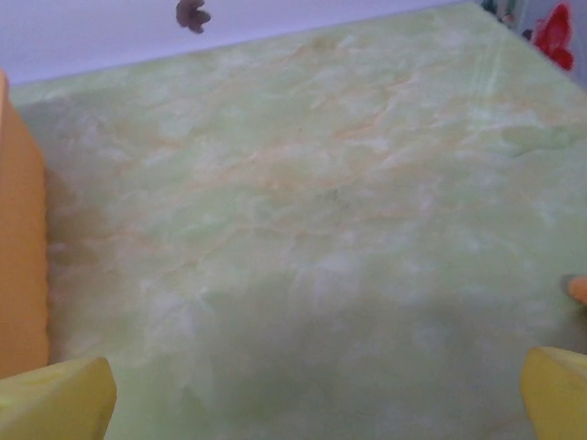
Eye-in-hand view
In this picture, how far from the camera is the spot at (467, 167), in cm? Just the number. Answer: 23.3
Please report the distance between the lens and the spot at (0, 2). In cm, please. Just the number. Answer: 36.6
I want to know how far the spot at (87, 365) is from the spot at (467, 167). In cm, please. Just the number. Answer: 21.4
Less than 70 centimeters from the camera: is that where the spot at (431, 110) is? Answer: Yes
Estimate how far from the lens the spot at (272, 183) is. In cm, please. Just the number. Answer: 24.6
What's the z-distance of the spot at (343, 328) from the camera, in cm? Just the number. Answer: 17.8
